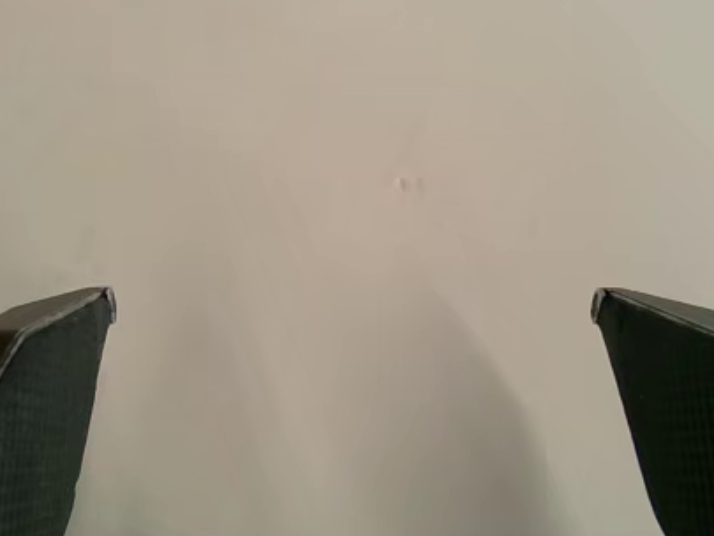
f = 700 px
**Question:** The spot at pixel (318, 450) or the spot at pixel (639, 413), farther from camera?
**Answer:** The farther one is the spot at pixel (318, 450).

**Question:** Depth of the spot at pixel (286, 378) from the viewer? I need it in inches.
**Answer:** About 5 inches from the camera.

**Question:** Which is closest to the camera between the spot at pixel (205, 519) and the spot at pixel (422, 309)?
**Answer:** It looks like the spot at pixel (205, 519) is nearer.

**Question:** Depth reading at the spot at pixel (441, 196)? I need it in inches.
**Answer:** About 6 inches from the camera.

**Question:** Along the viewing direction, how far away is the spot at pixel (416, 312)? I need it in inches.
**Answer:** Roughly 6 inches from the viewpoint.

